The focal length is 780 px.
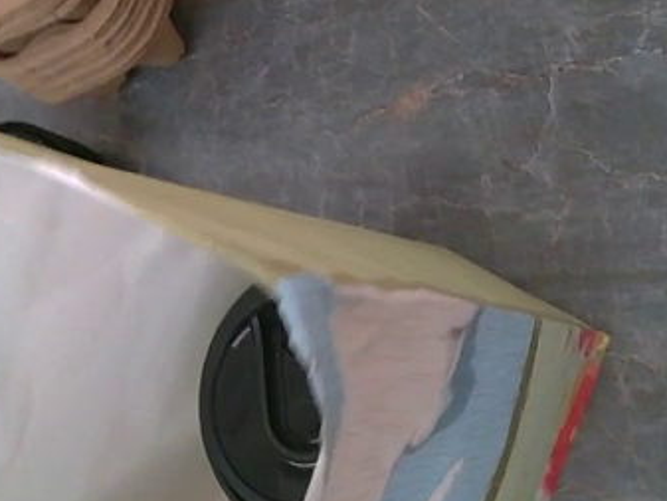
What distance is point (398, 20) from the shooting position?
37.0 cm

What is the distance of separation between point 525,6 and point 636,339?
0.482ft

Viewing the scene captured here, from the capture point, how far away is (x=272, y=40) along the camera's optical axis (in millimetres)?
398

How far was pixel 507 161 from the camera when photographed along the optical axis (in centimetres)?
34.1

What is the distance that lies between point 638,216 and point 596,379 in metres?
0.07

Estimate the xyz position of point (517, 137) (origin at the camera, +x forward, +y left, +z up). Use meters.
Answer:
(0.340, -0.077, 0.048)

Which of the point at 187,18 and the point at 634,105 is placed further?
the point at 187,18

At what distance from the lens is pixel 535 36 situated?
343 mm

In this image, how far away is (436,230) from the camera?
1.151ft

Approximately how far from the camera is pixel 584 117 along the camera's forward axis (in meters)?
0.33

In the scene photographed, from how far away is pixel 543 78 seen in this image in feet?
1.11

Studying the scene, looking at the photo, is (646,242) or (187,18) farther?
(187,18)

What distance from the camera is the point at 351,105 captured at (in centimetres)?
37.5

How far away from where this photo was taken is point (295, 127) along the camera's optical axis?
386mm

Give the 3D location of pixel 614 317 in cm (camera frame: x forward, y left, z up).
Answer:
(31.7, -10.8, -2.6)

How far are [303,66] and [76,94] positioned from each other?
4.55 inches

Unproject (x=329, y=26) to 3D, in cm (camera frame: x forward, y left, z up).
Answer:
(38.5, 0.3, 11.0)

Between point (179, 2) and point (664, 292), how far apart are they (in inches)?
11.24

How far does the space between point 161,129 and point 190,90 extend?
0.03 metres

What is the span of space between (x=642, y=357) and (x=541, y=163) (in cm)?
8.7
